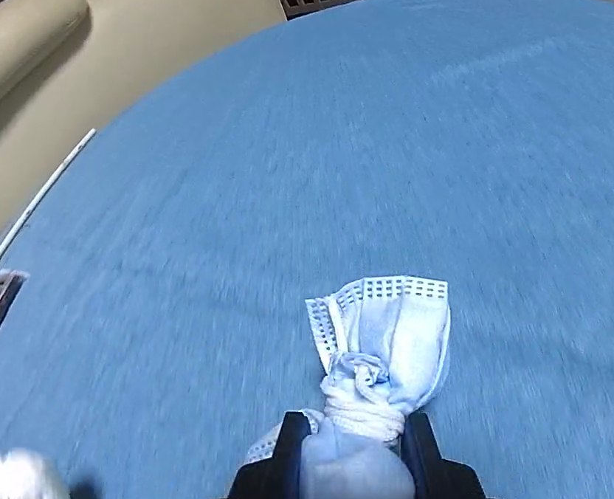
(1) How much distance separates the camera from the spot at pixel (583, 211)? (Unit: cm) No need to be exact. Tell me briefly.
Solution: Somewhere near 19 centimeters.
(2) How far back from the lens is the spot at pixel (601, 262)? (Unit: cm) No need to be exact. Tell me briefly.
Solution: Around 17 centimeters.
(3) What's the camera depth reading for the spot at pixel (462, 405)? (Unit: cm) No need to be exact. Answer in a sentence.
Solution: I'd estimate 16 centimeters.
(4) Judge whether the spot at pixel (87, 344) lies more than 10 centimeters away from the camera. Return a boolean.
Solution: True
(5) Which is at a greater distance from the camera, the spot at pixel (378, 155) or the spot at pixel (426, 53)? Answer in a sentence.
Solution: The spot at pixel (426, 53) is the farther one.
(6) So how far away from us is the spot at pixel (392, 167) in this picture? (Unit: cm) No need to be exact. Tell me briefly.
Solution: About 26 centimeters.
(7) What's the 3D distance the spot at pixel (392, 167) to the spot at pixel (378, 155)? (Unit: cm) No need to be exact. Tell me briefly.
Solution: About 2 centimeters.
